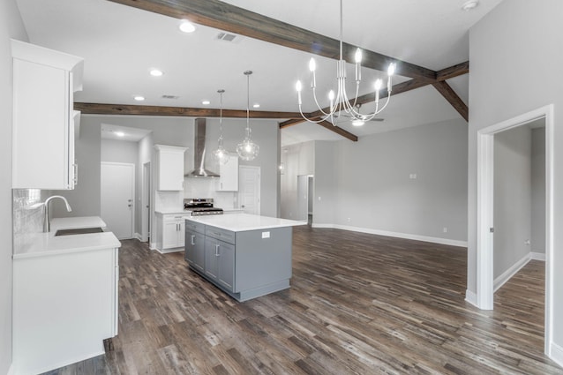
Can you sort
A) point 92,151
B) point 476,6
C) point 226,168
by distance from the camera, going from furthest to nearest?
point 226,168, point 92,151, point 476,6

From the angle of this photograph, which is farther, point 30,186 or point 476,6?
point 476,6

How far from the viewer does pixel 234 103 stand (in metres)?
5.90

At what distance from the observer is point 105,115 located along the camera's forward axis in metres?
5.73

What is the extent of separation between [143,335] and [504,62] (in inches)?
172

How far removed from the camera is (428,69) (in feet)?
14.7

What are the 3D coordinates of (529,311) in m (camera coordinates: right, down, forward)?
(2.78, 1.38, 3.19)

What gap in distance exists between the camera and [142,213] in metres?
7.13

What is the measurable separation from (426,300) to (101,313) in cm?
347

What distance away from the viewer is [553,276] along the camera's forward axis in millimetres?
2255

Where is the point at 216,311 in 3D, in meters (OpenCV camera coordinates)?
(-0.71, 1.37, 3.15)

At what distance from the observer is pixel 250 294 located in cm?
354

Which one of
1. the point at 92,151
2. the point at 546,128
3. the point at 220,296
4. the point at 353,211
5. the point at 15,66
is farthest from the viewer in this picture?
the point at 353,211

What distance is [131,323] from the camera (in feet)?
9.48

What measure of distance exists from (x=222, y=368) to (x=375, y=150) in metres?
7.80

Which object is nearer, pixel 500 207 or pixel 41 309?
pixel 41 309

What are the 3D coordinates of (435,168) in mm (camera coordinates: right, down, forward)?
(3903, -492, 7241)

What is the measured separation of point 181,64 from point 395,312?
4.04 metres

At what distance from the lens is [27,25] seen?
2.75 m

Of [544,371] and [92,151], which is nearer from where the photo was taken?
[544,371]

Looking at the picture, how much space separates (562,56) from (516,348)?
238cm

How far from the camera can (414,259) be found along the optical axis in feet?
18.1

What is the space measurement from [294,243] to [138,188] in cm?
440
